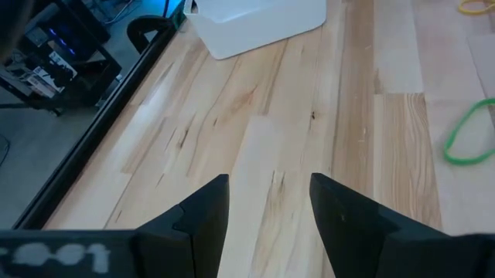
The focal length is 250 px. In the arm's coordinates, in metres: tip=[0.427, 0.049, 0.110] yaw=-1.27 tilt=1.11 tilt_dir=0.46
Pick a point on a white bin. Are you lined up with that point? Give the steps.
White bin: at (236, 28)
Where the gripper would land if it went straight down: (307, 260)
Error right in the image: about -0.043 m
Error up in the image: about 0.289 m
Image right, in the arm's axes = (cos(yaw), sin(yaw)) = (cos(-1.27), sin(-1.27)) = (0.296, -0.955)
Image up, in the arm's axes = (-sin(yaw), cos(yaw)) = (0.955, 0.296)
Move = error right * image right + error up * image up = -0.043 * (0.296, -0.955) + 0.289 * (0.955, 0.296) = (0.263, 0.127) m
Goal = tip + move = (0.427, 0.049) + (0.263, 0.127) = (0.690, 0.176) m
Length of the move = sqrt(0.263^2 + 0.127^2) = 0.292 m
Lined up (within 0.02 m)? 0.292 >= 0.02, so no
